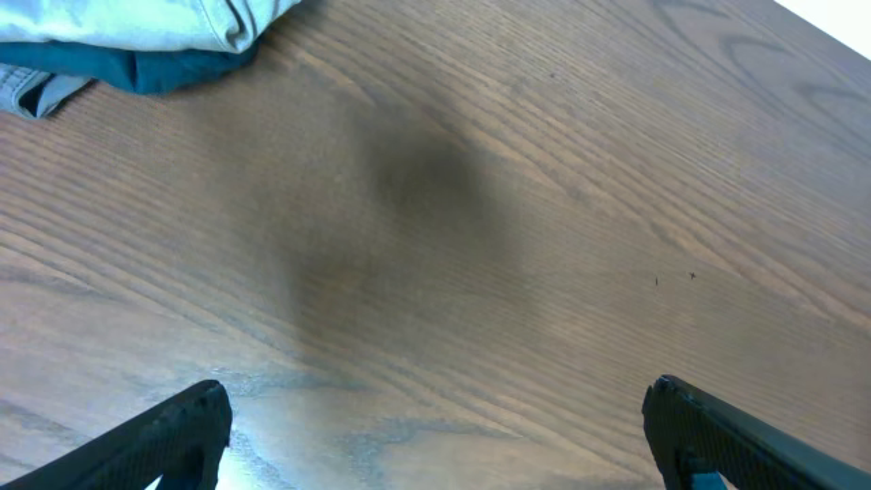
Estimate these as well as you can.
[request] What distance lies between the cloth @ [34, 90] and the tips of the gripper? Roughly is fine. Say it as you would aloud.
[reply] two hundred ninety-four millimetres
